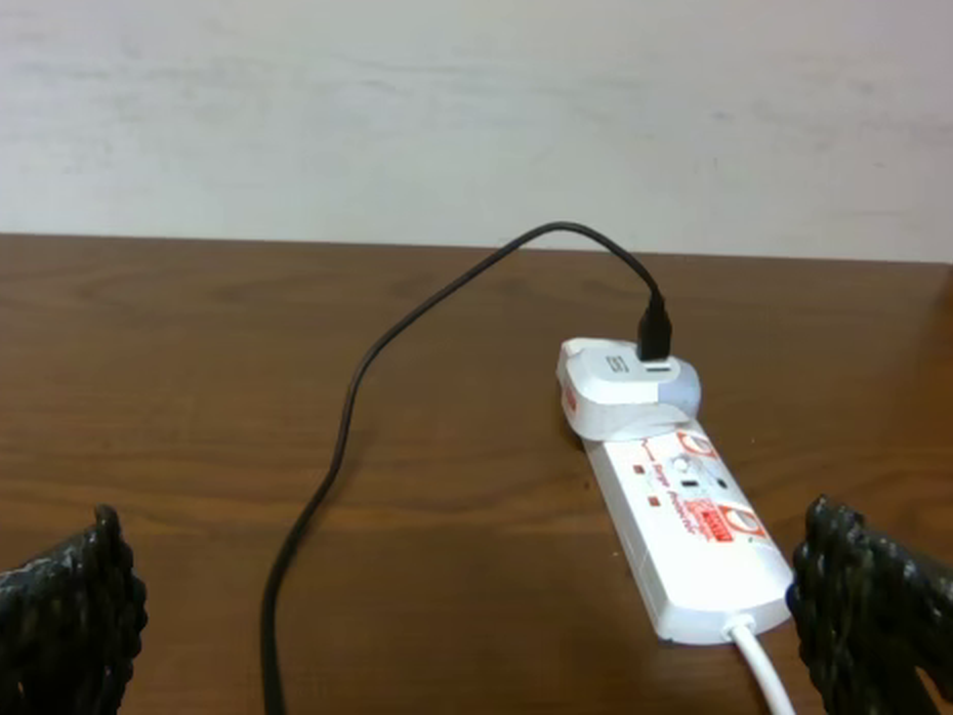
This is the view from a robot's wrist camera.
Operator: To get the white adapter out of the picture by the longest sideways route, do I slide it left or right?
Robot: Left
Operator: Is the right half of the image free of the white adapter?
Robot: No
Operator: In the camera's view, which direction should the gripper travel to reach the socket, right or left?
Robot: Right
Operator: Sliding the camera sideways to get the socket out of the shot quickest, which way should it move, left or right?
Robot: Left
